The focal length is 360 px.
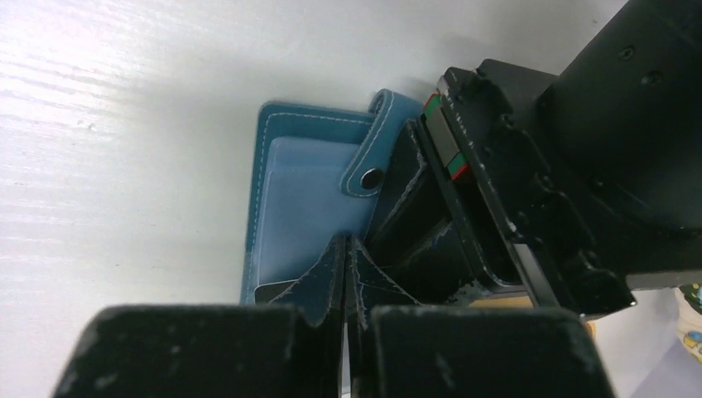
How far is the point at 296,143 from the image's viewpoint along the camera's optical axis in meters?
0.123

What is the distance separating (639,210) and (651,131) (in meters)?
0.020

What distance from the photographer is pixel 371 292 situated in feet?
0.281

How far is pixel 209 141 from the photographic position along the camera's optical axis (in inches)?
4.67

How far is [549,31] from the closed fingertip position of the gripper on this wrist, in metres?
0.125

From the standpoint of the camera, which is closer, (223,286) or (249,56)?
(249,56)

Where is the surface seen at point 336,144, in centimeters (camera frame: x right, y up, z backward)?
(-0.5, 2.0, -12.9)

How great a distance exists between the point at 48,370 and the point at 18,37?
116 mm

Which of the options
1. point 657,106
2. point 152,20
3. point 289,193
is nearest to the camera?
point 657,106

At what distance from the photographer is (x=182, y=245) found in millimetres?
131

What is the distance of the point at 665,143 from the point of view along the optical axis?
7.7 cm

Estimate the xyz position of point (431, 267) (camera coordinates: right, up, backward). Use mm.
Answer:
(25, -20, -107)

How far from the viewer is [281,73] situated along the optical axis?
4.63 inches

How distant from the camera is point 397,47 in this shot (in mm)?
129

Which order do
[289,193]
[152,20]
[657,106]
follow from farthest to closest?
[289,193] → [152,20] → [657,106]

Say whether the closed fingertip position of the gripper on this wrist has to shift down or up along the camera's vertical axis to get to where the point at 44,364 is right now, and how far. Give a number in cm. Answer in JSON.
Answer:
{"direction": "down", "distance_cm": 4.4}

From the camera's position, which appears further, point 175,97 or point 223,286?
point 223,286

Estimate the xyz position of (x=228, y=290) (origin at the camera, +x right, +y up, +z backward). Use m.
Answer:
(-0.050, -0.037, -0.148)

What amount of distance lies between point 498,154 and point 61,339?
16.1 centimetres

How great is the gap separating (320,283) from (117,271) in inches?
3.25

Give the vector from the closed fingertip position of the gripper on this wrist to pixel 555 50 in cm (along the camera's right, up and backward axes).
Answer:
(9.4, 8.3, -0.9)

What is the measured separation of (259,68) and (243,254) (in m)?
0.071

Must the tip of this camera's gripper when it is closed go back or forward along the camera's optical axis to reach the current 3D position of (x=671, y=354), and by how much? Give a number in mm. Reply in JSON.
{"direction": "forward", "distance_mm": 291}

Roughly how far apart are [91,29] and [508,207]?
11.7 centimetres

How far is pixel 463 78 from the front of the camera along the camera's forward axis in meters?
0.111

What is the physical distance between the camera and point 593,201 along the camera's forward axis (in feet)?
0.287
